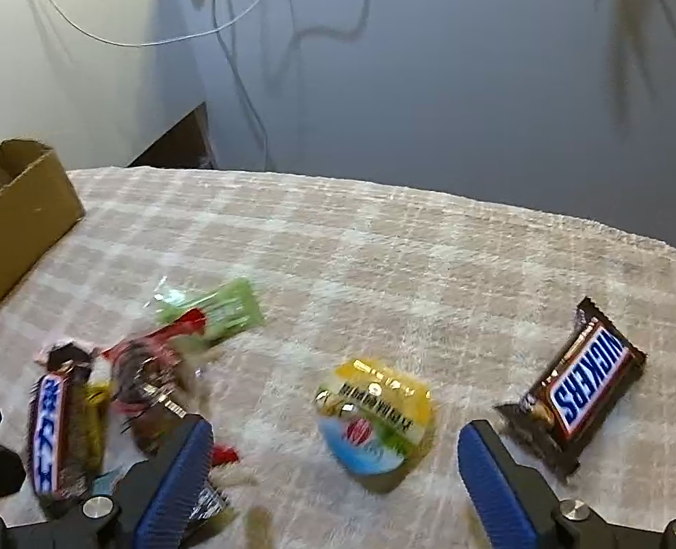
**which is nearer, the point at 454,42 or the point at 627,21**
The point at 627,21.

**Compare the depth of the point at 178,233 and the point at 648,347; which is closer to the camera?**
The point at 648,347.

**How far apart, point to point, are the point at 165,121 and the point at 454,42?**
0.493 m.

